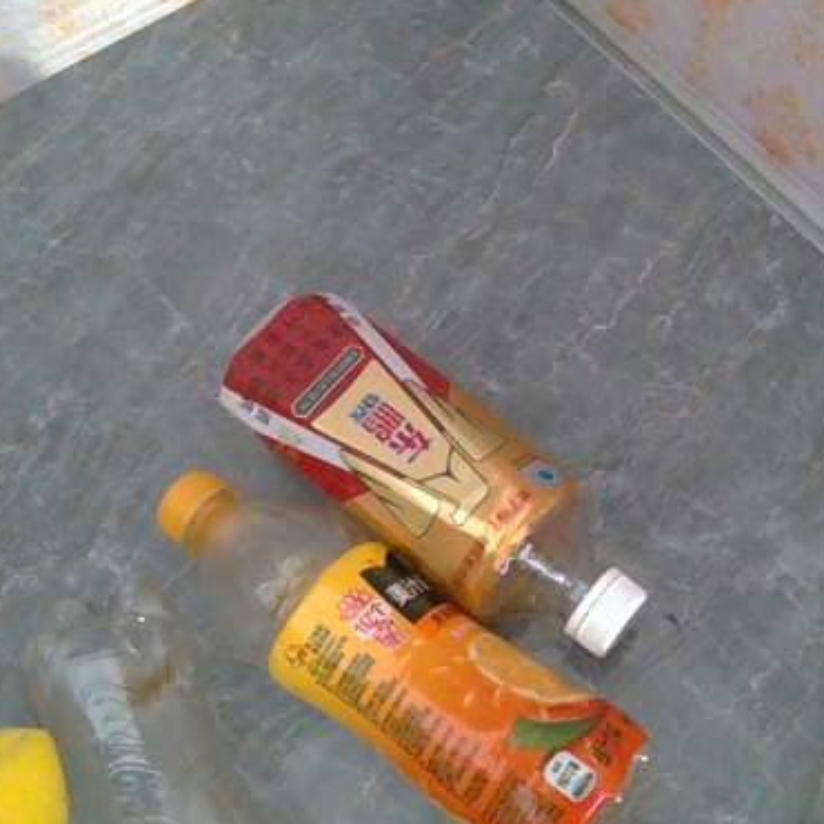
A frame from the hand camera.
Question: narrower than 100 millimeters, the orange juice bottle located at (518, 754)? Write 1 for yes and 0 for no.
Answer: 1

